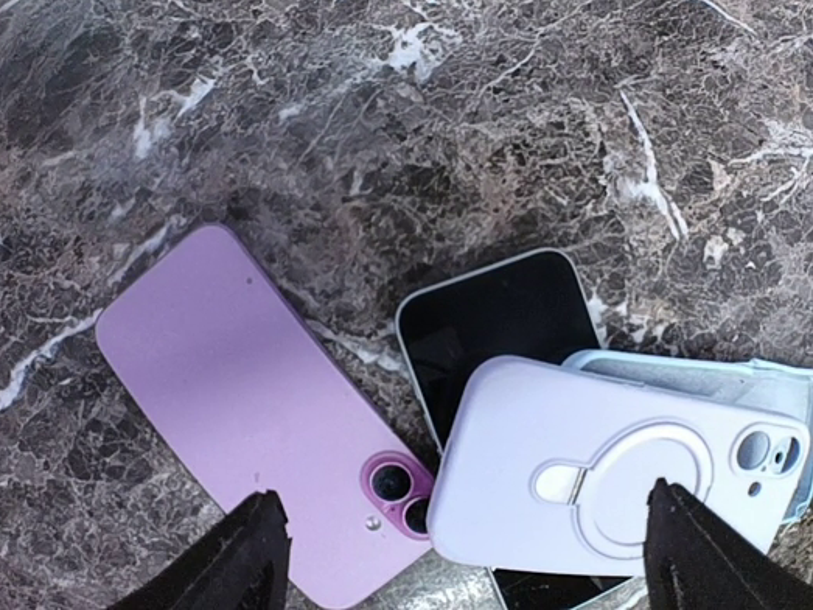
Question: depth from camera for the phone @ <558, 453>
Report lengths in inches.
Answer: 6.5

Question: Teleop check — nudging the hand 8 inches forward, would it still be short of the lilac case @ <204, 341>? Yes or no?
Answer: No

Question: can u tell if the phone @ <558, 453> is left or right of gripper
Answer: right

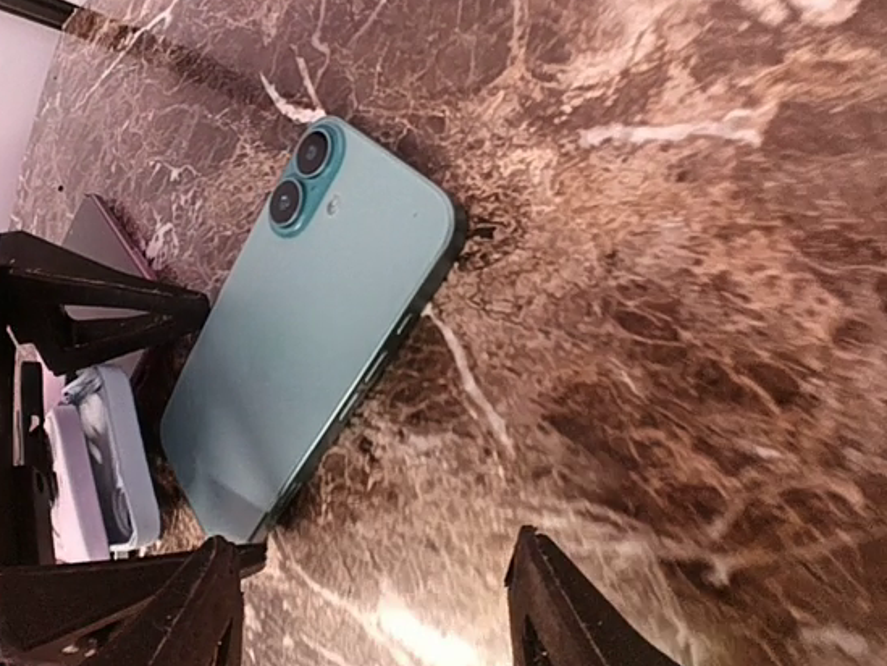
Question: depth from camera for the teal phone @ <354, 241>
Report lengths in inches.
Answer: 6.0

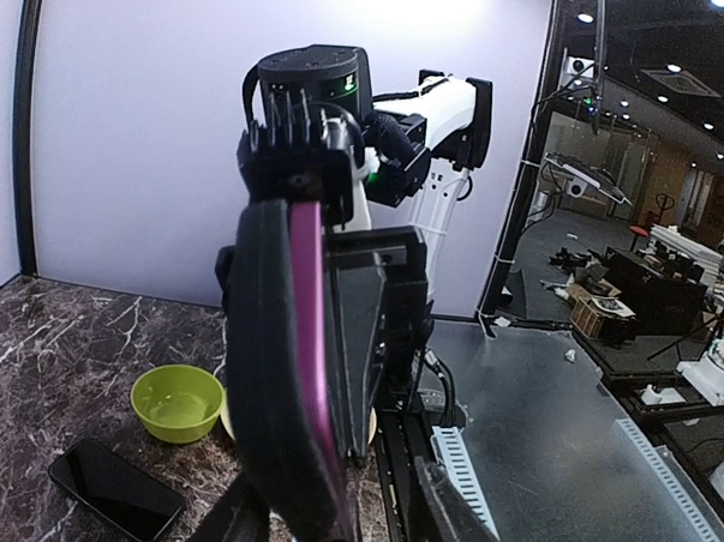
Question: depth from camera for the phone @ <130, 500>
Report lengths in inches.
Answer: 13.3

